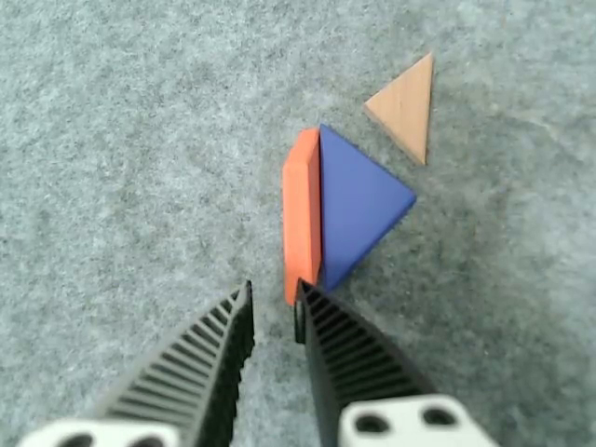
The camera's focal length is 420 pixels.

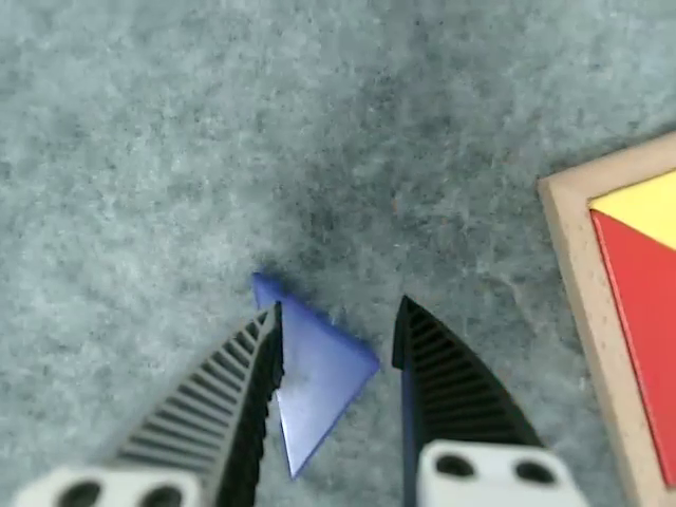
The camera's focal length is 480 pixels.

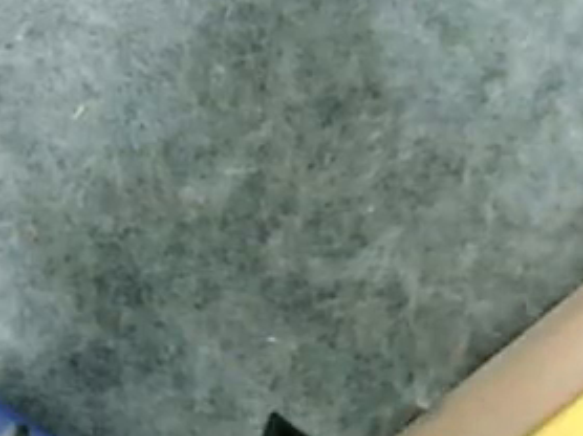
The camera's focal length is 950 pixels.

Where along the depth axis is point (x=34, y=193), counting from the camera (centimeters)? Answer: 14.5 cm.
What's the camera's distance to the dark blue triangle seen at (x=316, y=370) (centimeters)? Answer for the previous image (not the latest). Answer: 13.7 cm.
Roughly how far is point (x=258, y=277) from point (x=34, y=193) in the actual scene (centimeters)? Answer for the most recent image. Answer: 3.8 cm.
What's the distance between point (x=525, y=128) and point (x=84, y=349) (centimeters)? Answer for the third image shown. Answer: 7.5 cm.
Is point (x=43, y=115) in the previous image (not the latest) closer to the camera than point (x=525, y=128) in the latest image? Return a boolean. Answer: True
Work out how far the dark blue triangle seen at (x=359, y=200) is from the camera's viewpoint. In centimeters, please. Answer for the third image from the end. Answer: 14.4 cm.
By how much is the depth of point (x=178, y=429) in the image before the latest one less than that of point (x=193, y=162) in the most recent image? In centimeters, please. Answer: 6.5 cm.
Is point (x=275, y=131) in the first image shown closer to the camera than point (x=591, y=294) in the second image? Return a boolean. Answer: False
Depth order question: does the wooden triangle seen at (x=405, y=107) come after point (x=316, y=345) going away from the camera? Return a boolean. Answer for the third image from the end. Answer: True
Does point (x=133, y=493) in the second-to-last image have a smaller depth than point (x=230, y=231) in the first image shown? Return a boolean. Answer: True
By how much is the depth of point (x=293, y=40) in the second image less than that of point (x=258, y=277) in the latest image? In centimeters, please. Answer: 2.3 cm.
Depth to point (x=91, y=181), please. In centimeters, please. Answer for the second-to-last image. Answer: 13.4 cm.
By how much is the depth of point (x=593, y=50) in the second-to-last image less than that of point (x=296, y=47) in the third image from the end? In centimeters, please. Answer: 4.6 cm.
